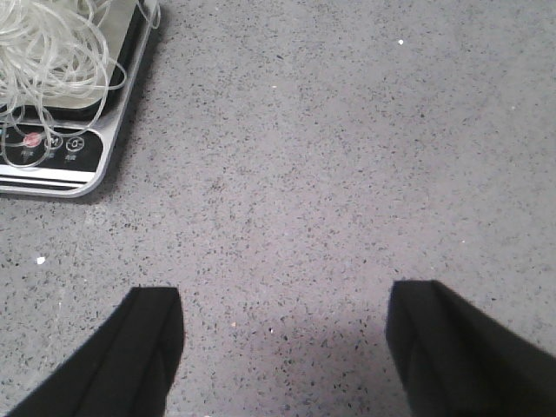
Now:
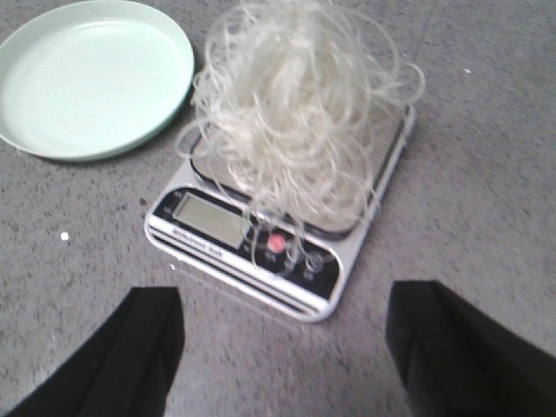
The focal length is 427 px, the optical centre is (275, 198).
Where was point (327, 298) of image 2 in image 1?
[94, 170]
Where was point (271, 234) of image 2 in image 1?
[25, 133]
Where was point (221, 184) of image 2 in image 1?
out of view
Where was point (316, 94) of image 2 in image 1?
out of view
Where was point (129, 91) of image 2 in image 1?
out of view
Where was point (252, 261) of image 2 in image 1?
[7, 161]
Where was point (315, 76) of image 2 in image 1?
out of view
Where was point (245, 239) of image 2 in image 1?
out of view
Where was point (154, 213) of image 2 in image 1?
out of view
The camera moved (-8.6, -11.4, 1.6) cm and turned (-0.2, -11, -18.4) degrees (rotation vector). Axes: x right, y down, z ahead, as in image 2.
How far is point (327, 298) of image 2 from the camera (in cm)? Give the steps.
In image 1: (94, 170)
Lens distortion: small
With the camera's turn undone = (94, 170) rotated by (0.2, 11, 18.4) degrees = (200, 130)
Disparity in y = 130 − 298 = -168 px
Pixels from centre = 130 − 198 = -68 px
Depth = (focal length × move down − pixels from centre × move ahead) ÷ disparity = (427 × (-11.4) − (-68) × 1.6) ÷ (-168) = (-4867.8 − (-108.8)) ÷ (-168) = -4759 ÷ (-168) = 28.3 cm
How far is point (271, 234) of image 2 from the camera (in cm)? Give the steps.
In image 1: (25, 133)
Lens distortion: small
With the camera's turn undone = (25, 133) rotated by (0.2, 11, 18.4) degrees = (153, 80)
Disparity in y = 80 − 234 = -154 px
Pixels from centre = 80 − 198 = -118 px
Depth = (focal length × move down − pixels from centre × move ahead) ÷ disparity = (427 × (-11.4) − (-118) × 1.6) ÷ (-154) = (-4867.8 − (-188.8)) ÷ (-154) = -4679 ÷ (-154) = 30.4 cm
